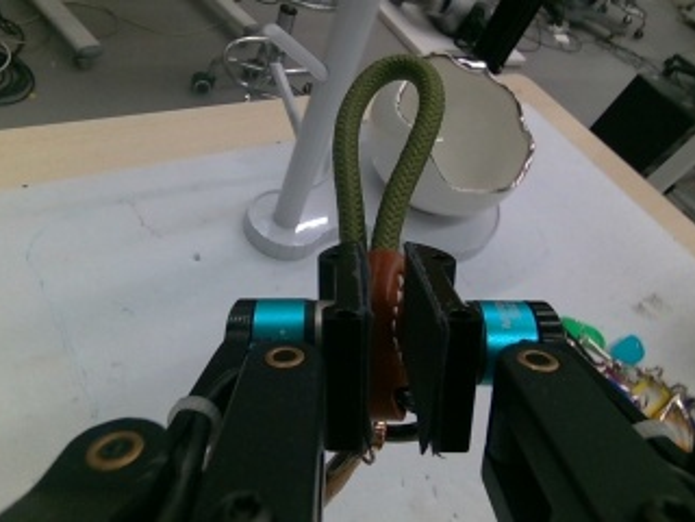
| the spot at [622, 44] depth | 318 cm |
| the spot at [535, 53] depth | 255 cm |
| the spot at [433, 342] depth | 8 cm |
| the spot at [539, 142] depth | 59 cm |
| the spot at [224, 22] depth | 179 cm |
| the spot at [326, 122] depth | 28 cm |
